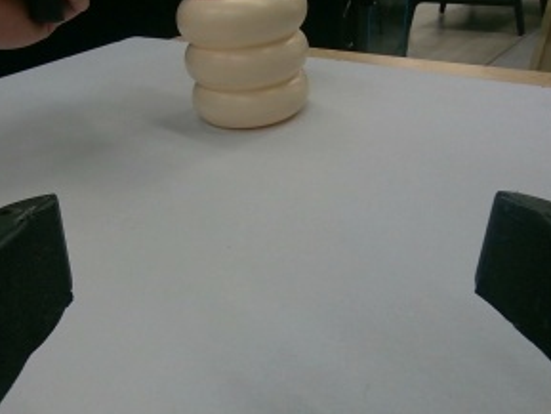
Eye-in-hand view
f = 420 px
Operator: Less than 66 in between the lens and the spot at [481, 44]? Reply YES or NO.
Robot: NO.
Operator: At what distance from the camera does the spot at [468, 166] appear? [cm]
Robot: 27 cm.
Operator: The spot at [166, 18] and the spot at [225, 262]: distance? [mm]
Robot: 905 mm.
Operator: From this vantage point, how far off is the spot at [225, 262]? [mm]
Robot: 212 mm.
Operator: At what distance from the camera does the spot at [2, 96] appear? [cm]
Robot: 48 cm.
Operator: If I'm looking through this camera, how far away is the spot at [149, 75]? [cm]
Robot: 50 cm.
